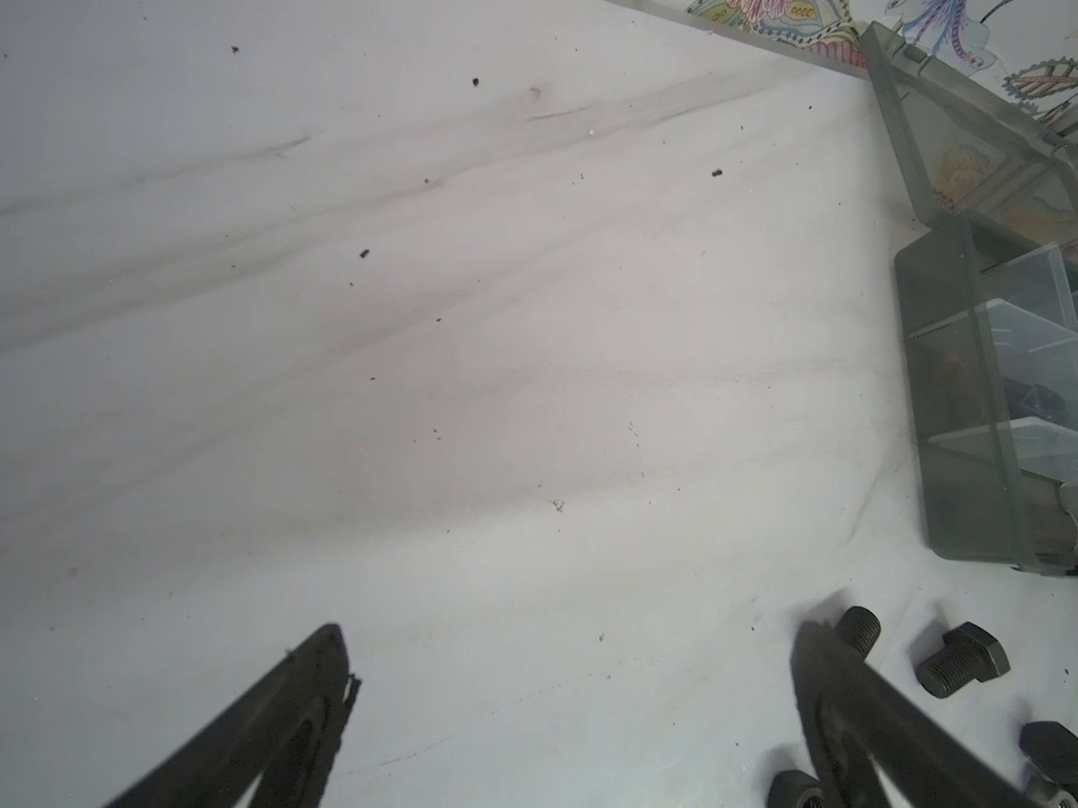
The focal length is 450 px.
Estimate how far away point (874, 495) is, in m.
0.26
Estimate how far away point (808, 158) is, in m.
0.31
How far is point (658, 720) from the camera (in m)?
0.18
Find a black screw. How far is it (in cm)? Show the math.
Location: (971, 658)
Opposite edges: (917, 678), (998, 642)
Span in the image = sqrt((998 - 917)^2 + (678 - 642)^2) = 89 px
Actual span: about 4.3 cm
Depth = focal length * actual span / span in the image = 450 * 4.3 / 89 = 21.7 cm
